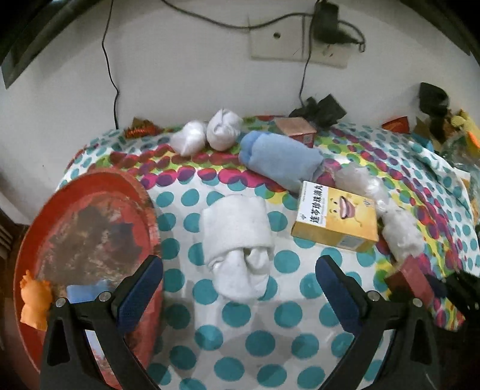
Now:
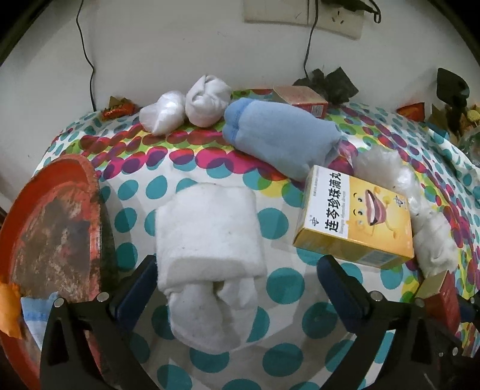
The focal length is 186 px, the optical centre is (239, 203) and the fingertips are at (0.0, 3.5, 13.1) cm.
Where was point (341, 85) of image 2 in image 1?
[330, 110]
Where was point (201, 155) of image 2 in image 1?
[222, 173]
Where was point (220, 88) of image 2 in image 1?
[234, 120]
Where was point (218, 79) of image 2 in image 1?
[232, 112]
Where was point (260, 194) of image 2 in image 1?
[268, 202]
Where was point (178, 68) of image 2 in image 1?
[195, 97]
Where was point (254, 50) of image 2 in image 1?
[258, 83]
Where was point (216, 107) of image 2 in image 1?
[232, 135]
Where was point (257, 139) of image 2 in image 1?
[264, 163]
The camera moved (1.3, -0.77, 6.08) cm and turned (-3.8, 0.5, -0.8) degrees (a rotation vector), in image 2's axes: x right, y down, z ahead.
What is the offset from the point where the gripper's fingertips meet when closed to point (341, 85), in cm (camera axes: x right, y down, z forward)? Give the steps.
Same point in image 1: (330, 110)
Lens distortion: too large to triangulate
Depth by eye ≈ 20.2 cm
Right of the camera ≈ 15.1 cm
Down from the camera ≈ -17.6 cm
Offset = (right, down, depth) − fingertips = (15.1, -17.6, 20.2) − (0.0, 3.5, 13.1) = (15.1, -21.1, 7.1) cm
Between the fingers? no
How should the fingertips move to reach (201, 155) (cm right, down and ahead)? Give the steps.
Same point in image 1: (222, 173)
Lens distortion: small
Without the rotation = (222, 173) rotated by (3.8, -0.5, 0.8) degrees = (221, 160)
Disparity in x = 221 − 201 = 20 px
Pixels from centre = 221 − 239 = -18 px
Depth = (focal length × move right − pixels from centre × move ahead) / disparity = (186 × 1.3 − (-18) × 6.08) / 20 = (241.8 − (-109.44)) / 20 = 351.24 / 20 = 17.6 cm
Right of the camera ≈ -3.7 cm
Down from the camera ≈ -4.8 cm
Offset = (right, down, depth) − fingertips = (-3.7, -4.8, 17.6) − (0.0, 3.5, 13.1) = (-3.7, -8.3, 4.5) cm
Between the fingers? no
